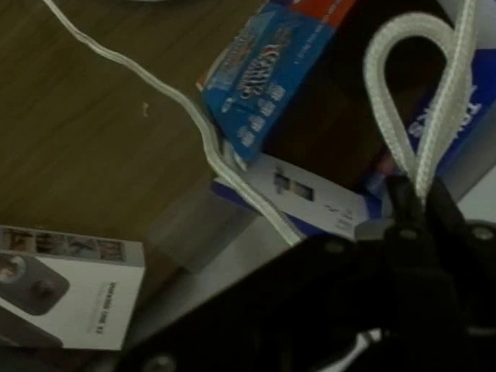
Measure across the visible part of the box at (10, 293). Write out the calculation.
Actual span ~ 12.2 cm
Endpoints: (4, 345), (19, 228)
Span in the image = sqrt((19 - 4)**2 + (345 - 228)**2) = 118 px
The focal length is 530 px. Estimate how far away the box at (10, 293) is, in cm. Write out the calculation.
Distance from the camera = focal length * actual span / span in the image = 530 * 12.2 / 118 = 54.8 cm
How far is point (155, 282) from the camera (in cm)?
67.1
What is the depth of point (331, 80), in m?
0.645
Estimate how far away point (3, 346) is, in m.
0.564
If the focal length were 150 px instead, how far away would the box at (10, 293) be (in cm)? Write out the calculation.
Distance from the camera = focal length * actual span / span in the image = 150 * 12.2 / 118 = 15.5 cm
